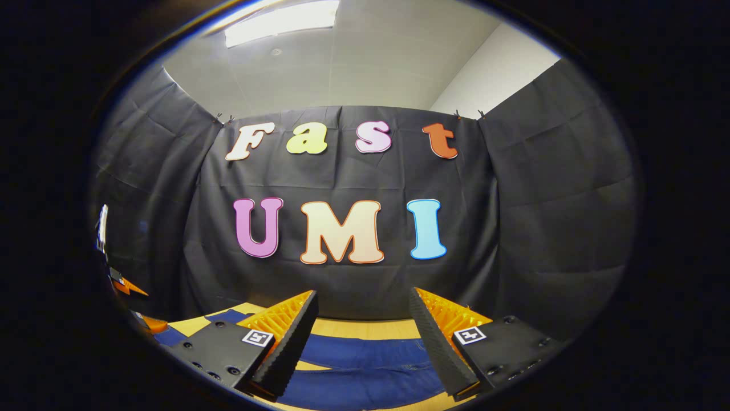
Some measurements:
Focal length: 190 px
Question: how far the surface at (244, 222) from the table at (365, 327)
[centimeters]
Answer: 74.5

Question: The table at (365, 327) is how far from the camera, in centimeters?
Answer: 62.7

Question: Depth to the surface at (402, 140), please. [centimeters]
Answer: 86.2

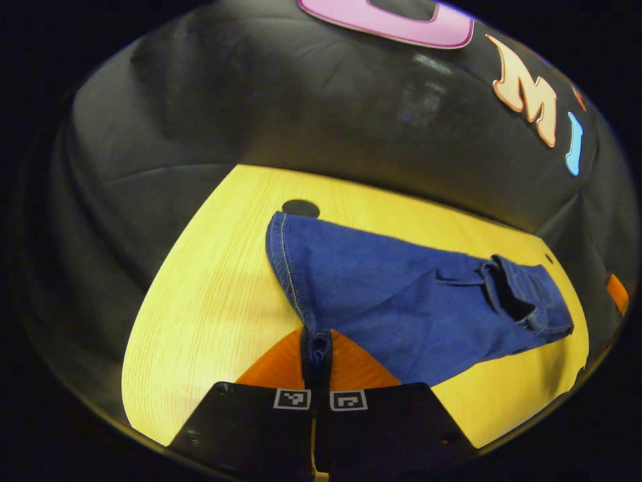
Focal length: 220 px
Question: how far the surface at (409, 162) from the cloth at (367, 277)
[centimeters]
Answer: 28.8

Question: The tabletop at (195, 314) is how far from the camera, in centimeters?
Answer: 16.2

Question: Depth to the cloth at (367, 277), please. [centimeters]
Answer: 22.9

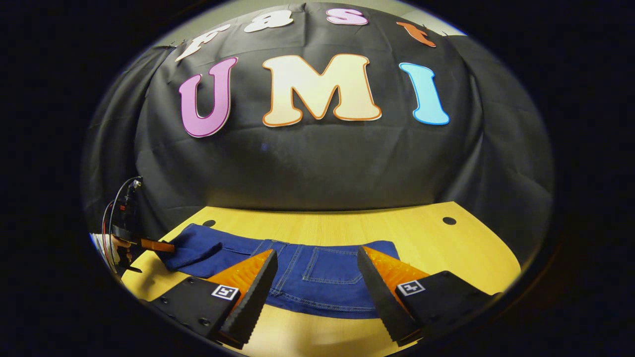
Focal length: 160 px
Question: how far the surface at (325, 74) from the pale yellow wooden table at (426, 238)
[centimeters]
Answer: 66.4

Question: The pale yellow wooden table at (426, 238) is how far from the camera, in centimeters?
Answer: 36.1

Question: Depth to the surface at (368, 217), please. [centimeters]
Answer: 52.8

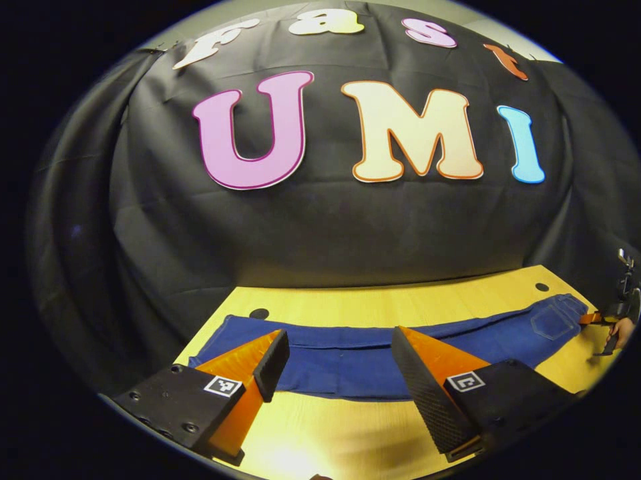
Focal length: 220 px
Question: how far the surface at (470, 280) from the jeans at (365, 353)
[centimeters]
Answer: 43.2

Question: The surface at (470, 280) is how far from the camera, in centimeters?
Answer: 53.5

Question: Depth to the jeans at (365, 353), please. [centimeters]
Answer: 35.9

